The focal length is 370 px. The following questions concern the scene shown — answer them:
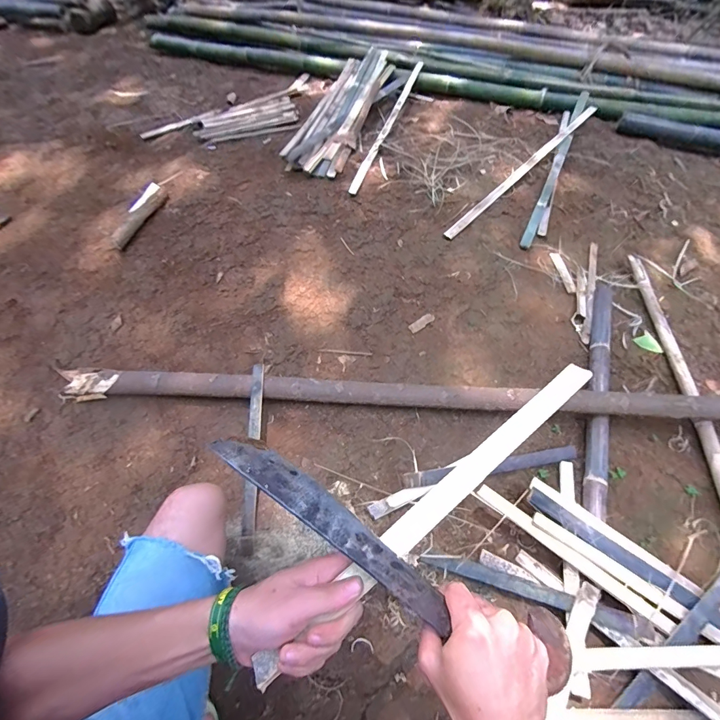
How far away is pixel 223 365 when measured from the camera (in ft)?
3.39

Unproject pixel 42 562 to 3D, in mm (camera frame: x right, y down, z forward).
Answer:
(-665, 425, 769)

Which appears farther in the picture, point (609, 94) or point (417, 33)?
point (417, 33)

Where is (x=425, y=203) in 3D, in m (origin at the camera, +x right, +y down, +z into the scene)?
(0.236, -0.562, 1.316)

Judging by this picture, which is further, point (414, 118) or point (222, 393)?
point (414, 118)

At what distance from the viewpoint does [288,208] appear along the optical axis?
1.33m

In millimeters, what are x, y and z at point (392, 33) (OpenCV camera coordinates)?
(178, -1795, 2020)

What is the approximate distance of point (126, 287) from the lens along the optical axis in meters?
1.16

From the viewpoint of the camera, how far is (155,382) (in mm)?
922

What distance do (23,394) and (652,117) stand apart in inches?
97.51

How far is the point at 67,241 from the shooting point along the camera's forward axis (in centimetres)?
127.0

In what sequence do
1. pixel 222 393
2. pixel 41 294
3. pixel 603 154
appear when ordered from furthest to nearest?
pixel 603 154, pixel 41 294, pixel 222 393

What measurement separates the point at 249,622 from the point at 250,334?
2.836 feet

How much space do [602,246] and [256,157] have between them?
1.33 meters

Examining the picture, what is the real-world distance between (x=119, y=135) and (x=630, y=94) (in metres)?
2.28

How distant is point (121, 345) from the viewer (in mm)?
1054

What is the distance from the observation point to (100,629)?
0.33m

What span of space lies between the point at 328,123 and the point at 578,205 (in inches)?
40.87

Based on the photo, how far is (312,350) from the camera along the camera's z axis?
1.03 m

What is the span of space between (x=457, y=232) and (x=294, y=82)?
127.8 centimetres

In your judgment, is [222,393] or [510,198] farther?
[510,198]

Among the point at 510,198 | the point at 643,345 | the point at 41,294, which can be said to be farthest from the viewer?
the point at 510,198

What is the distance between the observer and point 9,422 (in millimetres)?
931
